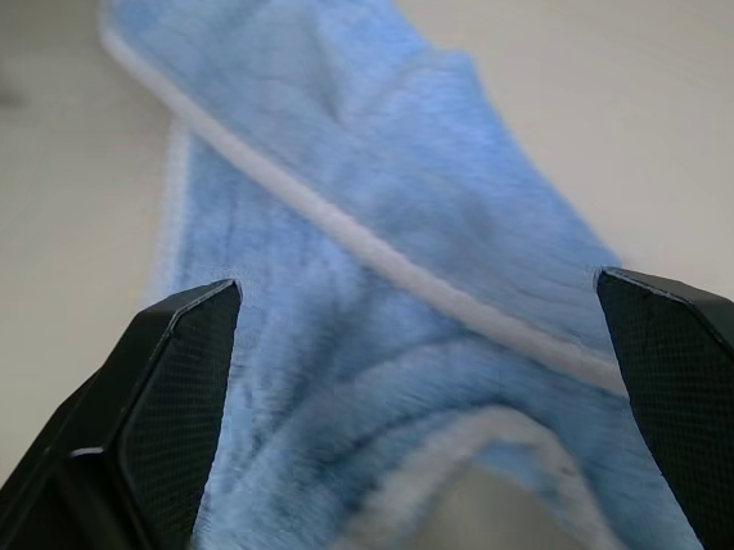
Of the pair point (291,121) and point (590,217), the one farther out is point (291,121).
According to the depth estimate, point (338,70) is 8 inches from the camera.
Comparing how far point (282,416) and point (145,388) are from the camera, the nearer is point (145,388).
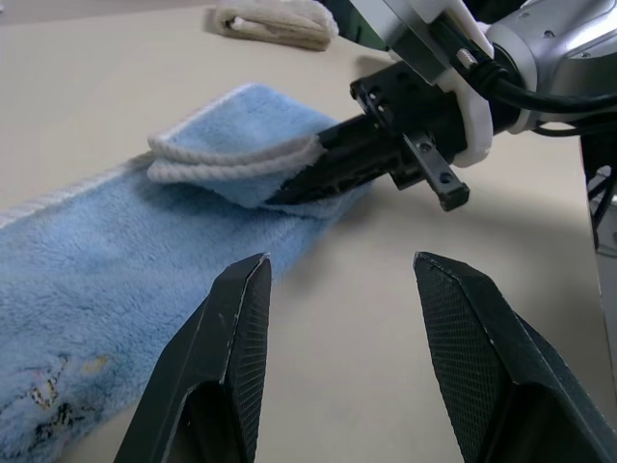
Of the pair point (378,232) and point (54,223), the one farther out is point (378,232).
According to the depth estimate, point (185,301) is 7 inches from the camera.
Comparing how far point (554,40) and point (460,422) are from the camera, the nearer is point (460,422).
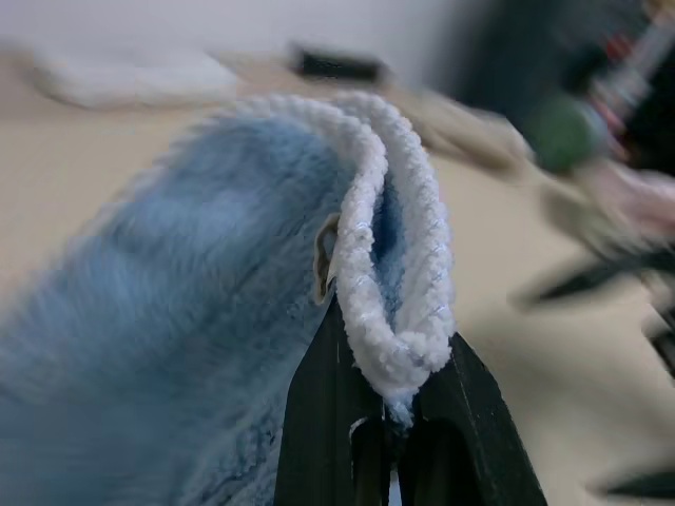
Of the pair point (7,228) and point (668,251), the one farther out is point (7,228).
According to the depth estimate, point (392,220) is 3 inches from the camera.
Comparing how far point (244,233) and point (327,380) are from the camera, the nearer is point (327,380).
